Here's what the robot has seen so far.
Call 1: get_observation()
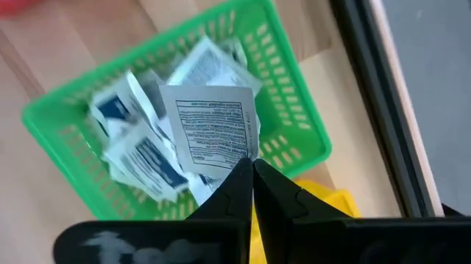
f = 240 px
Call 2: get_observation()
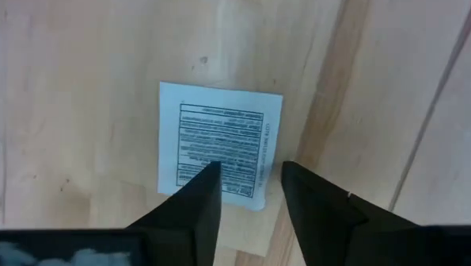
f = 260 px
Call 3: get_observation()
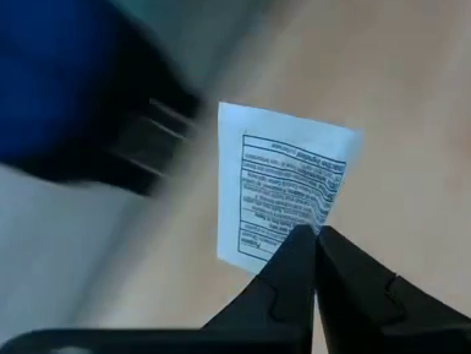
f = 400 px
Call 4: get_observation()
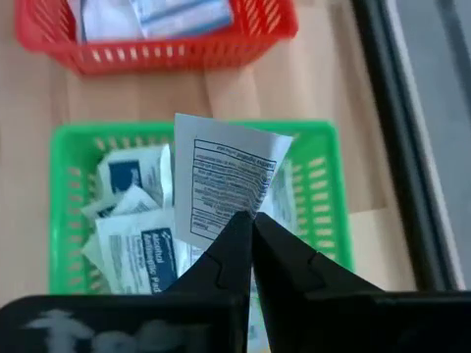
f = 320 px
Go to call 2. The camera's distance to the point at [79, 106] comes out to nine centimetres.
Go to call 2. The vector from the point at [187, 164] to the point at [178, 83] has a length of three centimetres.
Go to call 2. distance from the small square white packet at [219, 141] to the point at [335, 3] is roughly six centimetres
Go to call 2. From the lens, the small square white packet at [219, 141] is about nine centimetres away.
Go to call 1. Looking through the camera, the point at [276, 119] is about nineteen centimetres away.
